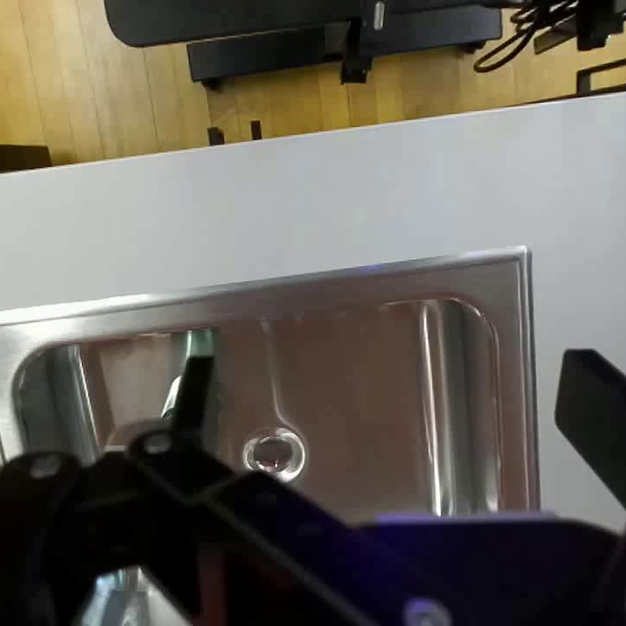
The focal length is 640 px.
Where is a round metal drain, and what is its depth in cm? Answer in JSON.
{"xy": [276, 455], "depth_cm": 68.9}
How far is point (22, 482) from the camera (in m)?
0.104
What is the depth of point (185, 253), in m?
0.517
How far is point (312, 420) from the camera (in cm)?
67.8
